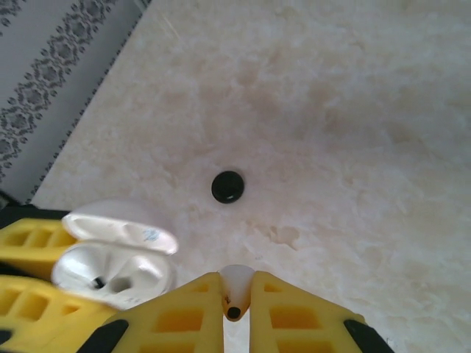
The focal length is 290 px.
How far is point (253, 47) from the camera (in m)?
0.52
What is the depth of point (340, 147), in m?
0.39
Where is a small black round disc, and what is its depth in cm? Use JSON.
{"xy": [228, 184], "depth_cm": 41.5}
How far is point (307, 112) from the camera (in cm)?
42.9
